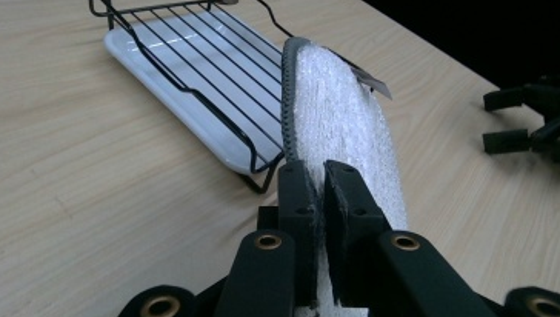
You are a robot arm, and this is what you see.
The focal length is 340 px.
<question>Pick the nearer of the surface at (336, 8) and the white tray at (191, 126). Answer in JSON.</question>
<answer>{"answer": "white tray at (191, 126)"}</answer>
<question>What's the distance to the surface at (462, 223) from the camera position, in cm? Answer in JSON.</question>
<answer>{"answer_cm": 28.0}</answer>
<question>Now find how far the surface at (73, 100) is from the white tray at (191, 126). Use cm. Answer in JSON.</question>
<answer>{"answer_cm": 9.5}</answer>
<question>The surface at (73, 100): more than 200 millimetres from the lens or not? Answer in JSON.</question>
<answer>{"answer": true}</answer>
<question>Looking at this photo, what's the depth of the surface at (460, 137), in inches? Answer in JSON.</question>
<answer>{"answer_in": 14.6}</answer>
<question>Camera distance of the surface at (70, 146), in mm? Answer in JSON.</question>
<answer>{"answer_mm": 225}</answer>
